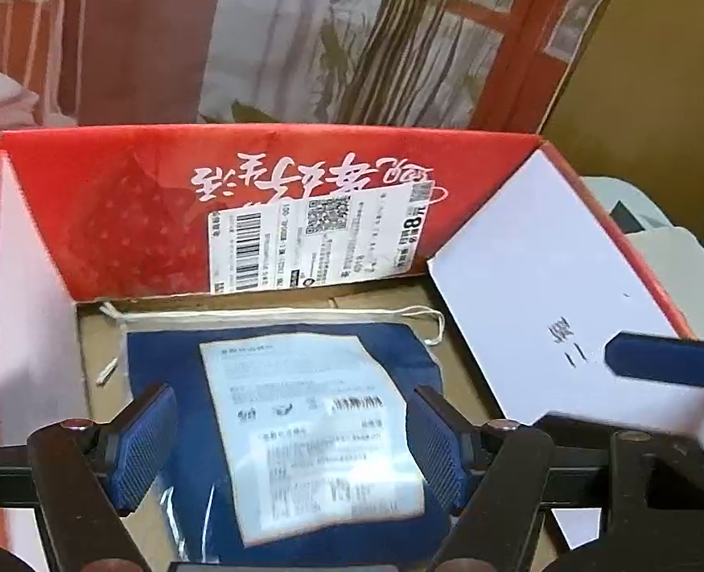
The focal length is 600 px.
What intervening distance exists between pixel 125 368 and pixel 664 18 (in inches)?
24.25

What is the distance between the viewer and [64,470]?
8.0 centimetres

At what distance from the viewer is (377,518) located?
0.857 feet

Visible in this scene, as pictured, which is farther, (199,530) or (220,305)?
(220,305)

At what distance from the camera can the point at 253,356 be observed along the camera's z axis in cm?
30.6

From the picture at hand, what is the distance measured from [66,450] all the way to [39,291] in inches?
7.10

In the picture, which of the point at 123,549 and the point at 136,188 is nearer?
the point at 123,549

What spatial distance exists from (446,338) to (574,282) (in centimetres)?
9.5

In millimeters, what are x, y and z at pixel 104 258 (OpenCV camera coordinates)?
(-126, -13, 290)

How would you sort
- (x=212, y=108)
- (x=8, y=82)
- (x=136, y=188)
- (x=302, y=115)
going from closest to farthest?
1. (x=136, y=188)
2. (x=8, y=82)
3. (x=212, y=108)
4. (x=302, y=115)

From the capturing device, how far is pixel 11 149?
8.80 inches

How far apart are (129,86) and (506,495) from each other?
0.493 m

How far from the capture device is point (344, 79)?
54.5cm

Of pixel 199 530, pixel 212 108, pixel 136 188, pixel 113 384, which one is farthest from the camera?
pixel 212 108

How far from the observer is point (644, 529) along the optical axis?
0.067 metres

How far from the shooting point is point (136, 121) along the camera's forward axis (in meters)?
0.509

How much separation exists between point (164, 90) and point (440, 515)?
0.413 m

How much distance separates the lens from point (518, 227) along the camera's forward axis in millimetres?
354

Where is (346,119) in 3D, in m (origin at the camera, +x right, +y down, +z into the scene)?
(-0.004, -0.165, 0.586)

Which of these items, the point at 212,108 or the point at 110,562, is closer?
the point at 110,562

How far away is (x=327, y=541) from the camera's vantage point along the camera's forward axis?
0.820 feet

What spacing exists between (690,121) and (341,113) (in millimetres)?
412

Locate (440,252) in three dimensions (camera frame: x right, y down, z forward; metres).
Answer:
(0.058, -0.022, 0.389)
